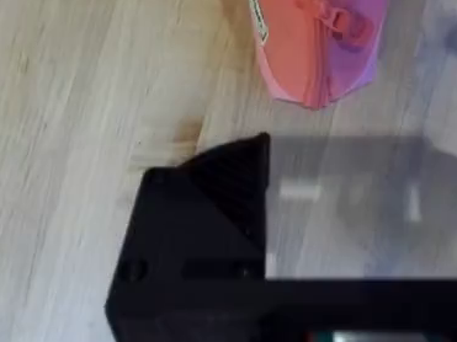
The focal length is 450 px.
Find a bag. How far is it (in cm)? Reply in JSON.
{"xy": [315, 32], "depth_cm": 24.6}
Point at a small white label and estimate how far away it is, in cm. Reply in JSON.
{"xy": [255, 9], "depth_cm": 29.2}
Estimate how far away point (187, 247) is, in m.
0.130
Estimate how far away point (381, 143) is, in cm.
32.0
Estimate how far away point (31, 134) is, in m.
0.340
